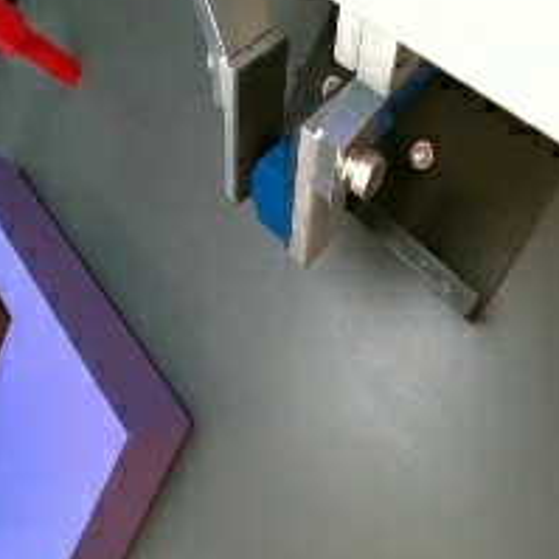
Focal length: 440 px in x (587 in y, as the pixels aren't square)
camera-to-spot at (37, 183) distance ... 32.4 cm
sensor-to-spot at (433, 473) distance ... 19.2 cm
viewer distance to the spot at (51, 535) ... 21.3 cm
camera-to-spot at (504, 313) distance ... 18.6 cm
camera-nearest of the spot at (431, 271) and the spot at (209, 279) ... the spot at (431, 271)
